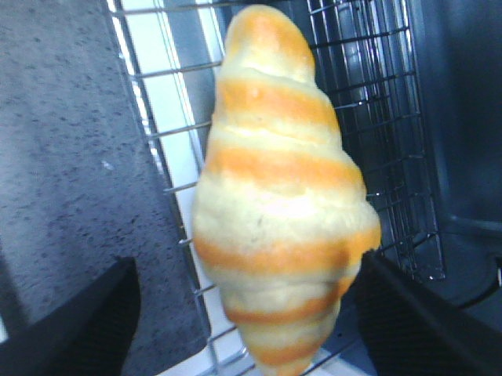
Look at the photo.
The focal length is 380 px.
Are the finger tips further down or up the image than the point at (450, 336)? In the image, the finger tips appear further up.
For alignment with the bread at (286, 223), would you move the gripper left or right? Pretty sure it's right.
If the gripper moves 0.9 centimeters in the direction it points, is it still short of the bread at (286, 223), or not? yes
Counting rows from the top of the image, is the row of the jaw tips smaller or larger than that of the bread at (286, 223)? The row number is larger for the jaw tips.
